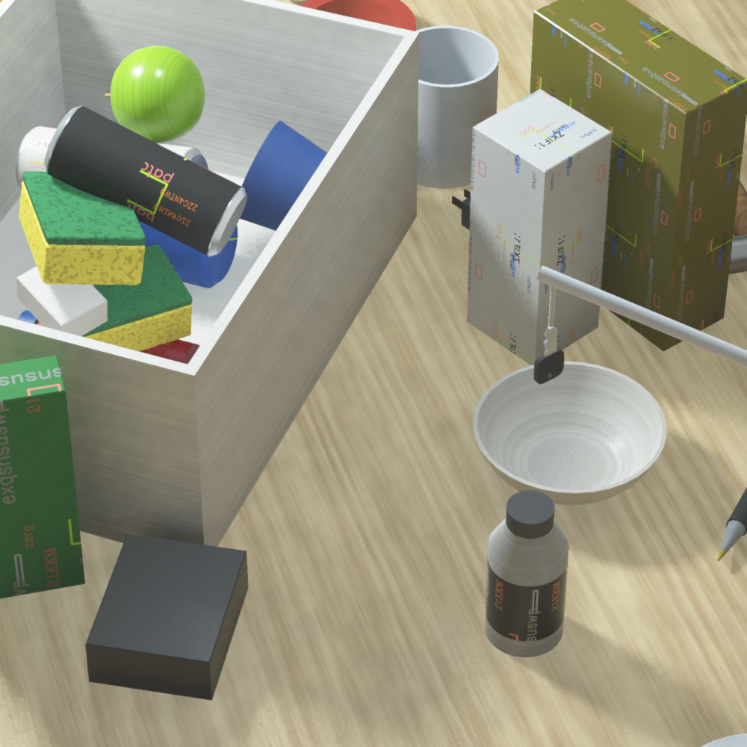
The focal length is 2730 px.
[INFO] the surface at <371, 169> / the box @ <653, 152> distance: 0.2 m
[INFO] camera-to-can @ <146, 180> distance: 1.9 m
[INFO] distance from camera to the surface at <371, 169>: 1.9 m
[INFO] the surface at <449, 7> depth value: 2.3 m
